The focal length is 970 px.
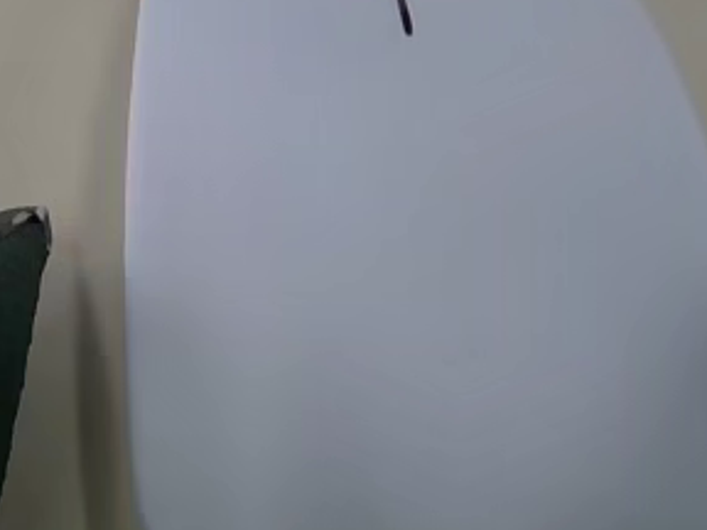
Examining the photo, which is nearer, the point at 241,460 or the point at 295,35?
the point at 241,460

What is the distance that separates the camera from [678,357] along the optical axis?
0.277 feet

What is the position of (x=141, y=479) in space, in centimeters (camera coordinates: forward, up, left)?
(8.4, -1.8, 1.8)

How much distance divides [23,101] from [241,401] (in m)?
0.056

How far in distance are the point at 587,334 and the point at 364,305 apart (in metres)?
0.019

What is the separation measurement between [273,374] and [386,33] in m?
0.044

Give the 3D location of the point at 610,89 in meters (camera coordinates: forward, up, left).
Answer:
(0.102, 0.019, -0.027)

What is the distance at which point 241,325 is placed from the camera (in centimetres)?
8.5

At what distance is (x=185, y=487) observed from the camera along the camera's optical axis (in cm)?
8.1

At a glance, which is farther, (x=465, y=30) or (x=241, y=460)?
(x=465, y=30)

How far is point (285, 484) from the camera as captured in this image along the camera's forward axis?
79 millimetres

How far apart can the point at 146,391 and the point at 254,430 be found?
0.44 inches

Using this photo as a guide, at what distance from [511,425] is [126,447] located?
3.4cm

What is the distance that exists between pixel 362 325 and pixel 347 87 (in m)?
0.029

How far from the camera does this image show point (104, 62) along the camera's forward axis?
0.119 meters

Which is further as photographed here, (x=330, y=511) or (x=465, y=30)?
(x=465, y=30)

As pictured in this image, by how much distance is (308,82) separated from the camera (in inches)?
3.97

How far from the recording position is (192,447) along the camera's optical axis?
8.2 centimetres

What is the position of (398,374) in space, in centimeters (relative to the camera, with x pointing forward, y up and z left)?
(8.1, -0.9, -0.4)

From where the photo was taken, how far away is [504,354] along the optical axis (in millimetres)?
82

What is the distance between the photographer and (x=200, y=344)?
0.278ft
